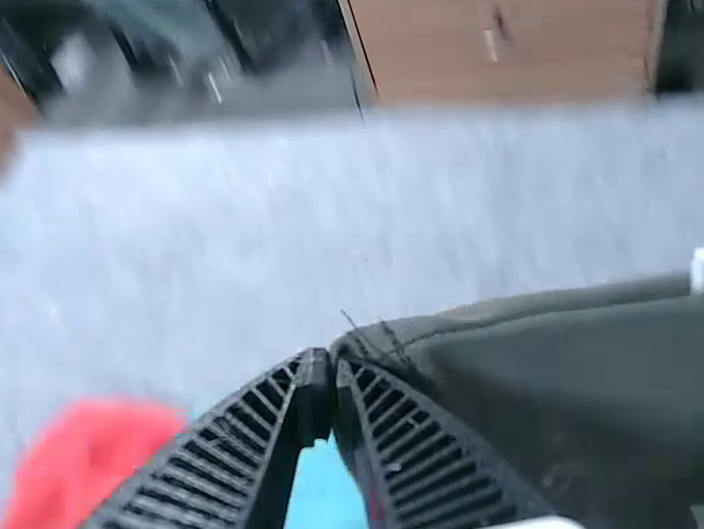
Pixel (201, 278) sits 366 mm from the camera.
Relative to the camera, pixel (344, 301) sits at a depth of 330 mm.
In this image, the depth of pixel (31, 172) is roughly 466 mm.
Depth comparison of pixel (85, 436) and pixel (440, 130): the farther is pixel (440, 130).
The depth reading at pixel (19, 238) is 430 mm.
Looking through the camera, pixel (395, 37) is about 1163 mm away.
